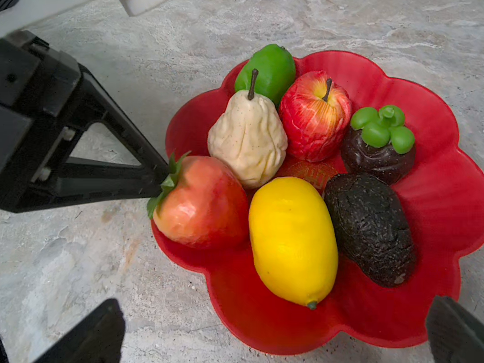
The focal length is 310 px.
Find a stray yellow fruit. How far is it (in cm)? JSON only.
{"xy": [291, 223], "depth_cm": 19.8}
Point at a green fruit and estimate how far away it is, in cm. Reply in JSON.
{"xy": [273, 61], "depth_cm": 27.2}
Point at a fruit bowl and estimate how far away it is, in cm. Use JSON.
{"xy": [446, 197], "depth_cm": 24.3}
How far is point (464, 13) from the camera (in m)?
0.444
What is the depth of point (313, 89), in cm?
26.0
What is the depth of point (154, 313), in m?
0.229
